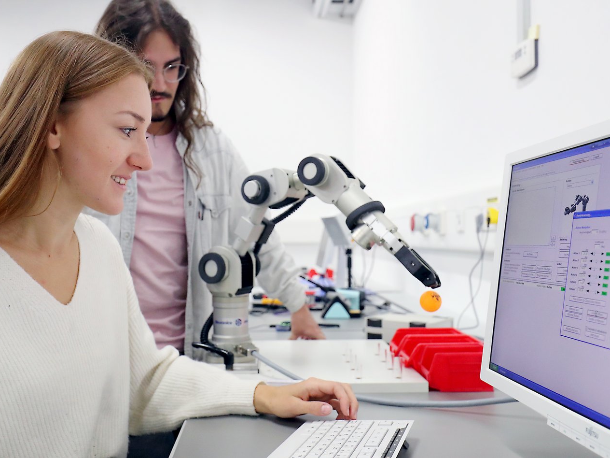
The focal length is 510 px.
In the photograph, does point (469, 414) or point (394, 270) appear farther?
point (394, 270)

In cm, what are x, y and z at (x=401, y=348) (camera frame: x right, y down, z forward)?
(19, 24, 104)

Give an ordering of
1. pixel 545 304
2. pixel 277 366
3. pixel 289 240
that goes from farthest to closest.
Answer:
pixel 289 240, pixel 277 366, pixel 545 304

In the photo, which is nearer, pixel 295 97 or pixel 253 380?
pixel 253 380

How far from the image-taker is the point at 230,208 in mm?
1477

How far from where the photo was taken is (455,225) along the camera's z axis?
171 centimetres

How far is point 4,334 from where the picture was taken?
26.8 inches

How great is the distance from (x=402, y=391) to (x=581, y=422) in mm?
418

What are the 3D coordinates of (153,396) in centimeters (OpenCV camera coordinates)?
(-27, 29, 89)

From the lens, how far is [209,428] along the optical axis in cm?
76

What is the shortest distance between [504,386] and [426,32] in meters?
1.80

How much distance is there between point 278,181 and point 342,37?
3173 millimetres

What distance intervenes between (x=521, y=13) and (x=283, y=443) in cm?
119

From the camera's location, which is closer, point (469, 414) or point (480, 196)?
point (469, 414)

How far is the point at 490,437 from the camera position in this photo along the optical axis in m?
0.70

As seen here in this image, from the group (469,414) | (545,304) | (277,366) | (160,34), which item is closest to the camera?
(545,304)

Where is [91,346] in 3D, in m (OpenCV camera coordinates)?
(-0.34, 0.19, 0.80)

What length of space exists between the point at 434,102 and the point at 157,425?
163 cm

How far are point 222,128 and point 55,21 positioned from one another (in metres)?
1.45

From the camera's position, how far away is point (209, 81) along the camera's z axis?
378 centimetres

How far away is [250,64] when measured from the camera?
3.82 m

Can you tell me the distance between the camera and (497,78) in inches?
58.6

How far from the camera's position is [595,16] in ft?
3.37
